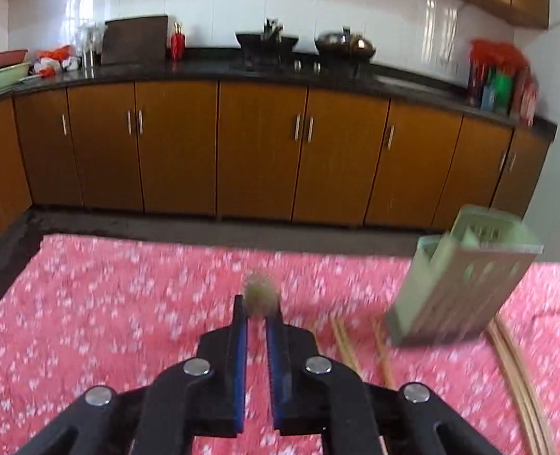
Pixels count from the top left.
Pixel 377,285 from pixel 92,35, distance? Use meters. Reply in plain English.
distance from pixel 377,285 to pixel 92,35 is roughly 1.98 m
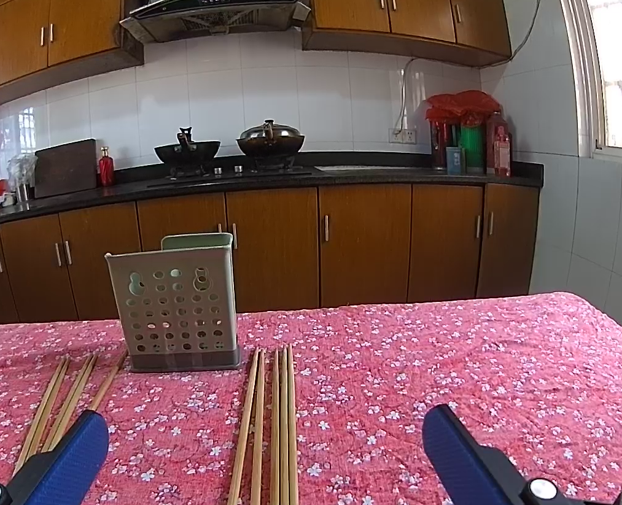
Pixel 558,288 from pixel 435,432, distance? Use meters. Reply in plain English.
distance from pixel 558,288 to pixel 435,432 is roughly 1.89 m
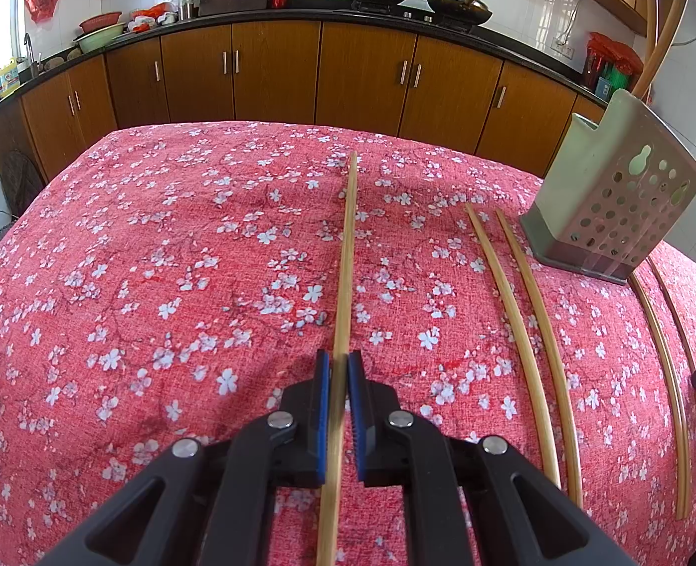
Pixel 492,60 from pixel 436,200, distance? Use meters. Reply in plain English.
distance from pixel 492,60 to pixel 436,200 is roughly 1.21 m
